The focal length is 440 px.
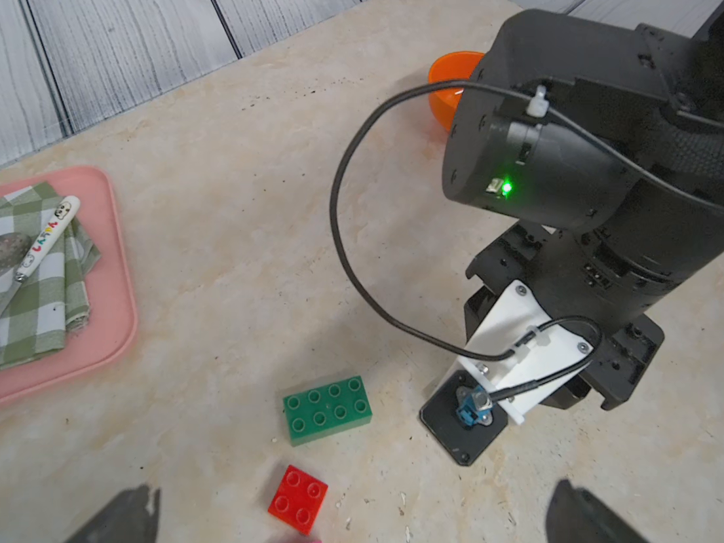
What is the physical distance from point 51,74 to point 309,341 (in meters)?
0.377

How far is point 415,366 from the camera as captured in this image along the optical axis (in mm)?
375

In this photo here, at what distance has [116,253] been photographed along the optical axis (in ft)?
1.281

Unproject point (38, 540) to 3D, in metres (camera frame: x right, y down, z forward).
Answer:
(-0.213, 0.165, 0.285)

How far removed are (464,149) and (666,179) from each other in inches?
2.72

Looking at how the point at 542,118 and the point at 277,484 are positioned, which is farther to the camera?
the point at 277,484

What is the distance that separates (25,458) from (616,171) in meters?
0.393

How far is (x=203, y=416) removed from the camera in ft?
1.101

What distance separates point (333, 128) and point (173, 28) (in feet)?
0.719

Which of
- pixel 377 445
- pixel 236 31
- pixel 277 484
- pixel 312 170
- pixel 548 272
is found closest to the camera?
pixel 548 272

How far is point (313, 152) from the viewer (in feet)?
1.584

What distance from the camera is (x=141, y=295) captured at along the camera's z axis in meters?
0.376

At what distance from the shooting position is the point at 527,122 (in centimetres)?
14.3

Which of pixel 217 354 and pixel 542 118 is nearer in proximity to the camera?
pixel 542 118

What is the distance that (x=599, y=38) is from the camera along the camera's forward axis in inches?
5.74

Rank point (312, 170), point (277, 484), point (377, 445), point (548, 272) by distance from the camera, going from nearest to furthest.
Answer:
point (548, 272)
point (277, 484)
point (377, 445)
point (312, 170)

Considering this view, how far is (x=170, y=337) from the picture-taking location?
1.184ft

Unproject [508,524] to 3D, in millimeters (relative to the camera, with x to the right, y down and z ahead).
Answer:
(103, 168, 326)

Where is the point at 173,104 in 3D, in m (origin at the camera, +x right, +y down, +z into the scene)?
(-0.223, -0.185, 0.503)

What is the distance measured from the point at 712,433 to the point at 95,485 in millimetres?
479

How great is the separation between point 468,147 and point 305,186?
0.316 m

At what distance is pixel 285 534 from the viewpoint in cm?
30.6

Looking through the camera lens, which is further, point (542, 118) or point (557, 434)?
point (557, 434)
